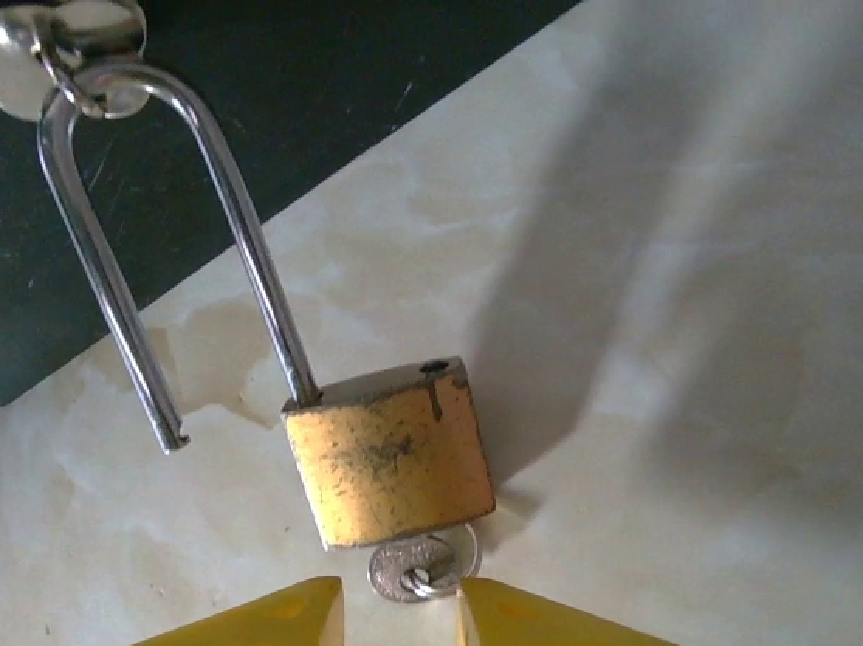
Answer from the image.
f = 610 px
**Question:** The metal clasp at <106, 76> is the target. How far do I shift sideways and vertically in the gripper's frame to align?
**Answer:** left by 39mm and up by 73mm

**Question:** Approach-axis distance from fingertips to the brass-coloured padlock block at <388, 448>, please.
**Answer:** around 11mm

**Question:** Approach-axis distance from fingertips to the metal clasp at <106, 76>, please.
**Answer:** around 19mm

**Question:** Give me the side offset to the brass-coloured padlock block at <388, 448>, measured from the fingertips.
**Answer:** left by 3mm

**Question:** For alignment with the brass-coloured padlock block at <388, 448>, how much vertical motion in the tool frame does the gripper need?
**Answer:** up by 21mm

